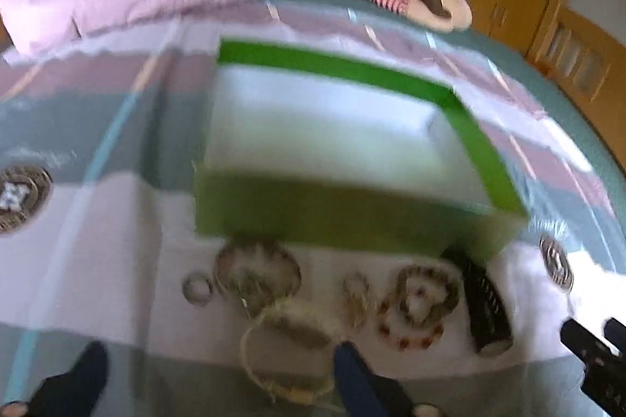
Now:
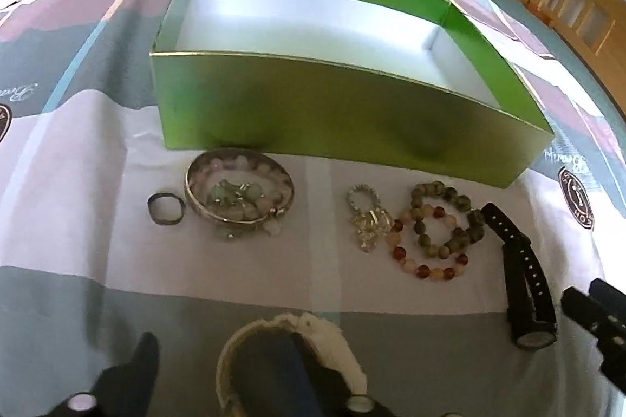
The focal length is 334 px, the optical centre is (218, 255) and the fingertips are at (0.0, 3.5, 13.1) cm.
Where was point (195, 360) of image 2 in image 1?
[219, 415]
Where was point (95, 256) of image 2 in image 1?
[137, 327]
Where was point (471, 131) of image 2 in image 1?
[452, 224]
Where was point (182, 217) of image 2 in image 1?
[210, 298]
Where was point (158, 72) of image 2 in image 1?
[199, 183]
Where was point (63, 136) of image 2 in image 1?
[105, 214]
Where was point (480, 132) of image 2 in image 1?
[461, 224]
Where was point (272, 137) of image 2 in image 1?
[285, 230]
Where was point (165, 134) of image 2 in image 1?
[197, 224]
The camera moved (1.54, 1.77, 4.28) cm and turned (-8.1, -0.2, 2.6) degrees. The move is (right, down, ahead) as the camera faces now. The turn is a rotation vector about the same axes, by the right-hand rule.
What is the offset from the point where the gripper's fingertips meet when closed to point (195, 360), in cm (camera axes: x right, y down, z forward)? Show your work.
Match in image 1: (219, 415)
Lens distortion: noticeable, but triangulation still works here
Without the rotation = (219, 415) rotated by (8.1, 0.2, -2.6) degrees = (226, 360)
Shift in x = 226 − 195 = 31 px
Pixels from centre = 226 − 218 = 8 px
Depth = (focal length × move right − pixels from centre × move ahead) ÷ shift = (334 × 1.54 − 8 × 4.28) ÷ 31 = (514.36 − 34.24) ÷ 31 = 480.12 ÷ 31 = 15.5 cm
Right of the camera ≈ -1.1 cm
Down from the camera ≈ 5.1 cm
From the fingertips = (right, down, depth) − fingertips = (-1.1, 5.1, 15.5) − (0.0, 3.5, 13.1) = (-1.1, 1.6, 2.4) cm
Between the fingers? no
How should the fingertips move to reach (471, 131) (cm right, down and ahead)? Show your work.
Match in image 1: (452, 224)
Lens distortion: too large to triangulate
Depth by eye ≈ 15.2 cm
Right of the camera ≈ 15.7 cm
Down from the camera ≈ -7.7 cm
From the fingertips = (right, down, depth) − fingertips = (15.7, -7.7, 15.2) − (0.0, 3.5, 13.1) = (15.7, -11.2, 2.1) cm
Between the fingers? no
